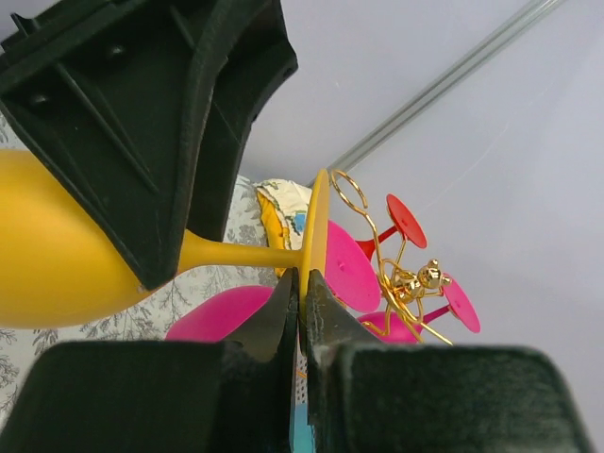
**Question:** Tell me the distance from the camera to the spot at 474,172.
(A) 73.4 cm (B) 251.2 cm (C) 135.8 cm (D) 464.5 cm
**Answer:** (A) 73.4 cm

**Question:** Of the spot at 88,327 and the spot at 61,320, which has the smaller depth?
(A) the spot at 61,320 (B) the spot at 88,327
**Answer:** (A) the spot at 61,320

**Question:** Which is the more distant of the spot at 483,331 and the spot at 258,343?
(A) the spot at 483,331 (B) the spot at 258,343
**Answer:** (A) the spot at 483,331

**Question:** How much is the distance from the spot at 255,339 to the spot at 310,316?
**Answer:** 2.1 cm

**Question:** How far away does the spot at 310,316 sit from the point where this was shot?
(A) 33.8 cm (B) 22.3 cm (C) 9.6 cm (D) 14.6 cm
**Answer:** (C) 9.6 cm

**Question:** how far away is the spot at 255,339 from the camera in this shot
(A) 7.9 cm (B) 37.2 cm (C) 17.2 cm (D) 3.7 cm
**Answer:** (A) 7.9 cm

